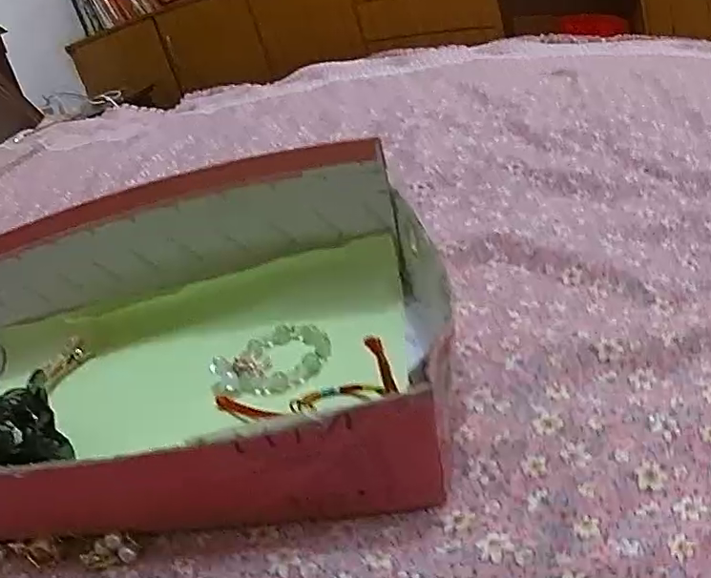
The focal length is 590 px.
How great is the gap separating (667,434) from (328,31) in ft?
7.049

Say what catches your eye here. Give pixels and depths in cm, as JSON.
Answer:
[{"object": "flowered pink bedspread", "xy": [694, 460], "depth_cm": 17.4}]

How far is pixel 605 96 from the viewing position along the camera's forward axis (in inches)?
18.77

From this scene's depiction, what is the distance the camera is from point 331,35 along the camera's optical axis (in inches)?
81.65

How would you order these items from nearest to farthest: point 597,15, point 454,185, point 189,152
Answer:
1. point 454,185
2. point 189,152
3. point 597,15

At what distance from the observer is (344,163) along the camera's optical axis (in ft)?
0.941

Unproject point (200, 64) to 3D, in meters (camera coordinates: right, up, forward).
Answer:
(-0.552, 0.909, 2.134)

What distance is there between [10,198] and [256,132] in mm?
359

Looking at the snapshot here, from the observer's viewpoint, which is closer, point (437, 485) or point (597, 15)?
point (437, 485)

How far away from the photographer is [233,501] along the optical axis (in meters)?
0.183

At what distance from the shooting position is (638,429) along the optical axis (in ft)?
0.626

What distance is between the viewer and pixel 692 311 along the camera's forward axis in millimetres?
240

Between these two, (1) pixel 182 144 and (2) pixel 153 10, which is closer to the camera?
(1) pixel 182 144

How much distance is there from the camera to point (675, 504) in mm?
163

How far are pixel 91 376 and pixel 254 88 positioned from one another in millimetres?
1054

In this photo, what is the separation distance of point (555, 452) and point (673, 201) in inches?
8.77

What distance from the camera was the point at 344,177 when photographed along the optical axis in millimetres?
292

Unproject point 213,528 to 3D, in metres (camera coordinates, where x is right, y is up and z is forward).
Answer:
(-0.052, -0.087, 0.196)
